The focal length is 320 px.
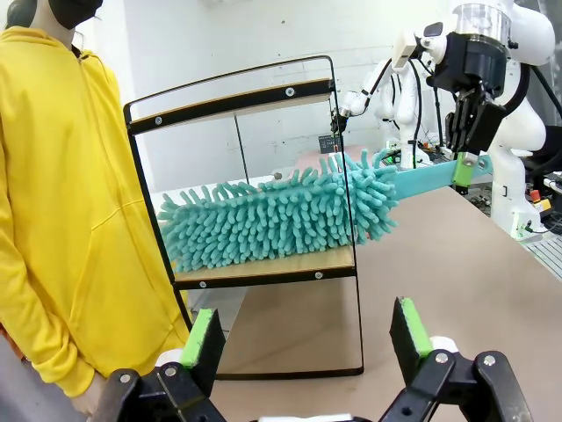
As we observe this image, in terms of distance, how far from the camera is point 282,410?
1.077 feet

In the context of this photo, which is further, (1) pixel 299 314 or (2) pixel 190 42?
(2) pixel 190 42

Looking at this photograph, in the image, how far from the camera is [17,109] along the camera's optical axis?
1.045 feet

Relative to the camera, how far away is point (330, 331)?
0.454 meters

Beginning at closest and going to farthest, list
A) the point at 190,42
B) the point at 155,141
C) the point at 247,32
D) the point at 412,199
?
1. the point at 412,199
2. the point at 155,141
3. the point at 190,42
4. the point at 247,32

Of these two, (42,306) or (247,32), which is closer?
(42,306)

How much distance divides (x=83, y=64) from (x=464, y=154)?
25.18 inches

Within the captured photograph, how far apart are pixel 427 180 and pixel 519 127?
658 mm

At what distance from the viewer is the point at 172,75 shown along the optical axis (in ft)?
7.374

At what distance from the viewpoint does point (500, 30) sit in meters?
0.268

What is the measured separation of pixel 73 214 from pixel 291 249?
351mm

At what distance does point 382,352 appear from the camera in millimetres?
391

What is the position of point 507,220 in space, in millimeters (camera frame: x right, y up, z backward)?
(709, -14, -819)

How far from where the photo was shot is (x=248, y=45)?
128.08 inches

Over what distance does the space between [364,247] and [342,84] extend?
3117 millimetres

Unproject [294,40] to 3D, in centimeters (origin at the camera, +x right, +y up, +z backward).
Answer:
(15.1, 198.1, -321.5)

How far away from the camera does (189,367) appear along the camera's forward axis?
101 millimetres

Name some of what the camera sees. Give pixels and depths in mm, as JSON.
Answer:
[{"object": "shelf", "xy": [229, 101], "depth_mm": 270}, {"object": "teal duster", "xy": [278, 220], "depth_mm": 347}]
